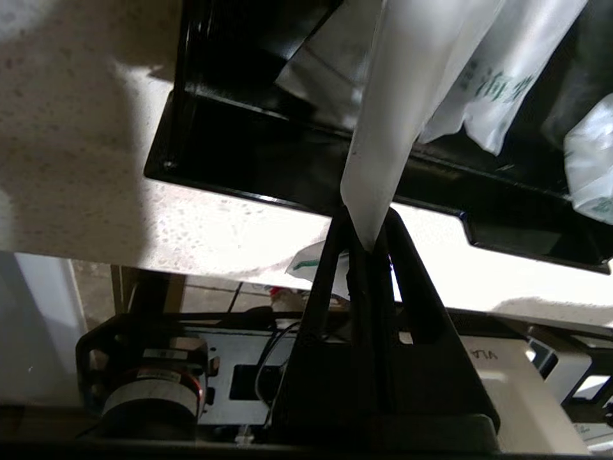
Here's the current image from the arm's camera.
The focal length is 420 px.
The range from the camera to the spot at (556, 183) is 0.21 m.
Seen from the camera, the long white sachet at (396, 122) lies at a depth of 0.10 m.
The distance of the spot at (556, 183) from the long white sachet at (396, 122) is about 0.15 m.
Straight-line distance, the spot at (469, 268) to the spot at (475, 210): 0.12 m.
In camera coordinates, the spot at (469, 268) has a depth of 0.29 m.
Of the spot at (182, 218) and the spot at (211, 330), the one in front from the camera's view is the spot at (182, 218).
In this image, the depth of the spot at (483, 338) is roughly 0.49 m.
